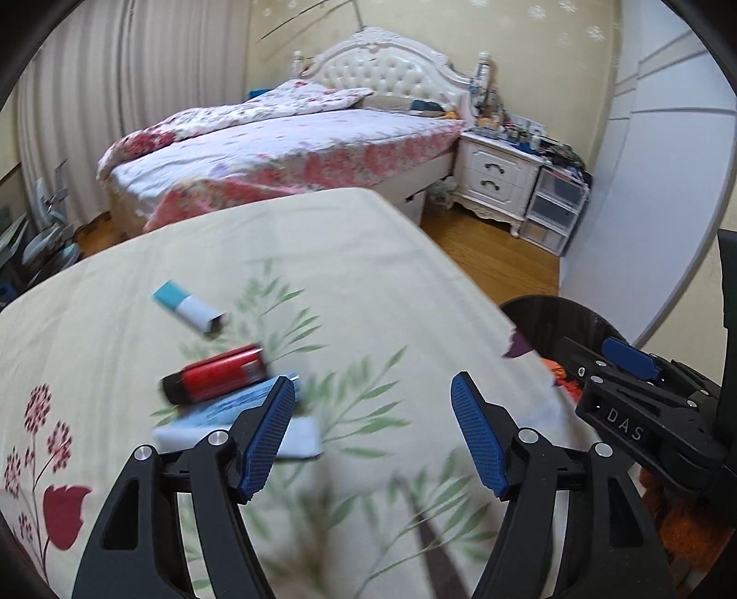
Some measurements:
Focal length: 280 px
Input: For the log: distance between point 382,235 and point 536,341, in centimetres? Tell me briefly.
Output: Just about 27.0 cm.
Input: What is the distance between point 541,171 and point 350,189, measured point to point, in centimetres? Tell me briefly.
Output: approx 154.0 cm
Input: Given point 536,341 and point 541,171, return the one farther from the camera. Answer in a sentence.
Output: Point 541,171, it's more distant.
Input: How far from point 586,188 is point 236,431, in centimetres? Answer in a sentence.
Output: That's roughly 186.0 cm.
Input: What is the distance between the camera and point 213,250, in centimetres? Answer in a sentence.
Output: Point 213,250 sits about 25.7 cm away.
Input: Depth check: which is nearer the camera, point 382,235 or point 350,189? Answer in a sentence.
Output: The closer one is point 382,235.
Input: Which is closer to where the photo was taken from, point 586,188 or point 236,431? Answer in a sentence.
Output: Point 236,431 is the nearer one.
